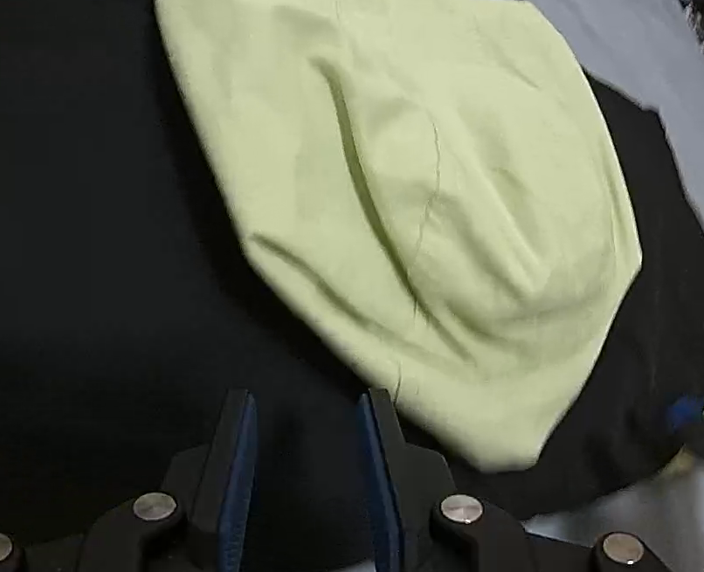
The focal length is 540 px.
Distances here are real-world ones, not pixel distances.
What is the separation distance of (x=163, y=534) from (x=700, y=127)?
2.023ft

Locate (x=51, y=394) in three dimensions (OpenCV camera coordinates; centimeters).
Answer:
(-9.2, 3.4, 14.5)

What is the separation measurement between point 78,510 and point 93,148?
12.7cm

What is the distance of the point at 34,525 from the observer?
0.131 meters

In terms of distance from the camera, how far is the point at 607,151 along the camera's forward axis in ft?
0.998

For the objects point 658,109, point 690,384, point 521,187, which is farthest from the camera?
point 658,109

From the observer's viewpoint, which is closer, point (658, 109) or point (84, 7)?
point (84, 7)

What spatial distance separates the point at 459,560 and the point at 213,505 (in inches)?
1.55

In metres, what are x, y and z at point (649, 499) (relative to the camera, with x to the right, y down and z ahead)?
(0.179, 0.125, 0.265)

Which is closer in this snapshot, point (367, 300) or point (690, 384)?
point (367, 300)

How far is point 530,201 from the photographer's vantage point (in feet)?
0.748

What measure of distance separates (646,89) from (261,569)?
19.86 inches

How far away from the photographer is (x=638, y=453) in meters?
0.266

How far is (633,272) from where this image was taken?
0.290m

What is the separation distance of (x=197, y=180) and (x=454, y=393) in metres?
0.125

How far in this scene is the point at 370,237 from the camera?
19.7 centimetres

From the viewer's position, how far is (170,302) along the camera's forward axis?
0.174 metres

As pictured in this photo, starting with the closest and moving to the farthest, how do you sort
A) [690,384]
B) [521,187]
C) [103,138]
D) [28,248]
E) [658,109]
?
[28,248]
[103,138]
[521,187]
[690,384]
[658,109]

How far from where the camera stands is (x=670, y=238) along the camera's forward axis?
0.347 m

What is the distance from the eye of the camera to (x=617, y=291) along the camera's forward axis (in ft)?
0.900

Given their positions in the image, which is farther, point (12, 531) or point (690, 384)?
point (690, 384)

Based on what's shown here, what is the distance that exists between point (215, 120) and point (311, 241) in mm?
57

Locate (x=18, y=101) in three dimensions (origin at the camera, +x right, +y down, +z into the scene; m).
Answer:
(-0.126, -0.070, 0.167)
